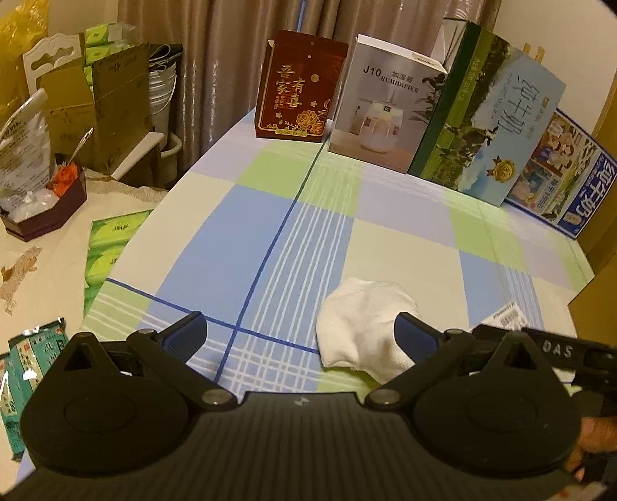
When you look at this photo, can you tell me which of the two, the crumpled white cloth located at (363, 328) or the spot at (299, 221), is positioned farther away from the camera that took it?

The spot at (299, 221)

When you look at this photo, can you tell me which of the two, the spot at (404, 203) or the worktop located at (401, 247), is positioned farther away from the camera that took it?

The spot at (404, 203)

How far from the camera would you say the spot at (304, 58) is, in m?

0.337 meters

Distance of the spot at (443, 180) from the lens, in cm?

42.9 centimeters

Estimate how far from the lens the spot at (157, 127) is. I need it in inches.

44.6 inches

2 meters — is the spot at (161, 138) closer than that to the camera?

Yes

